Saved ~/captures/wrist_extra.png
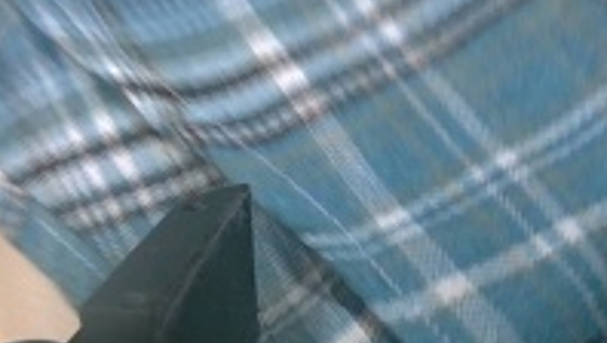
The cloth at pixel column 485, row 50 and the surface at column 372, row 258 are 1.8 inches apart.
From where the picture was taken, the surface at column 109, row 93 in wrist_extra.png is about 6.2 inches away.
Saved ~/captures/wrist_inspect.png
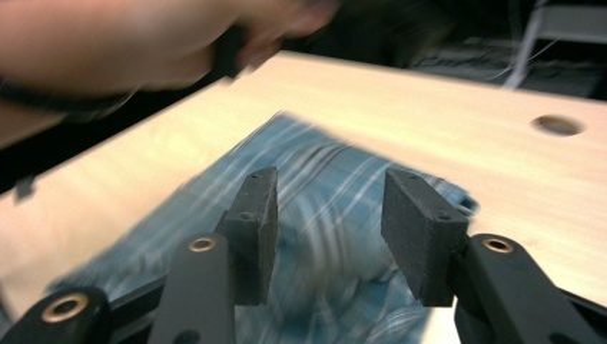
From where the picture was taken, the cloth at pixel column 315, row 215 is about 10.4 inches away.
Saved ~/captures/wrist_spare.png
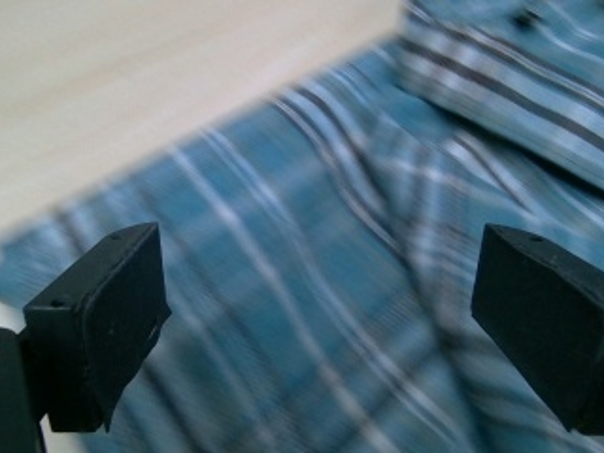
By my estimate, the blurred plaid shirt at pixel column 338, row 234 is 6.0 inches from the camera.
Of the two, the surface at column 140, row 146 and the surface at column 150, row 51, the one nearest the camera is the surface at column 140, row 146.
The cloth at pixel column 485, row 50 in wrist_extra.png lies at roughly 5.1 inches from the camera.
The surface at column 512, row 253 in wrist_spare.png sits 3.3 inches from the camera.
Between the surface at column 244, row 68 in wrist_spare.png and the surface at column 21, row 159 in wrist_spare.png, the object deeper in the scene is the surface at column 244, row 68 in wrist_spare.png.
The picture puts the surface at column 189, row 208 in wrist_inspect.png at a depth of 11.9 inches.
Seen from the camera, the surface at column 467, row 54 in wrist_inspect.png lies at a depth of 74.5 inches.
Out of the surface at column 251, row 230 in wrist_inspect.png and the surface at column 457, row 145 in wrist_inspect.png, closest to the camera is the surface at column 251, row 230 in wrist_inspect.png.
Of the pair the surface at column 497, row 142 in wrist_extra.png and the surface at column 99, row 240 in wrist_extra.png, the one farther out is the surface at column 99, row 240 in wrist_extra.png.
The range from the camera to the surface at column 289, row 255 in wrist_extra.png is 5.1 inches.
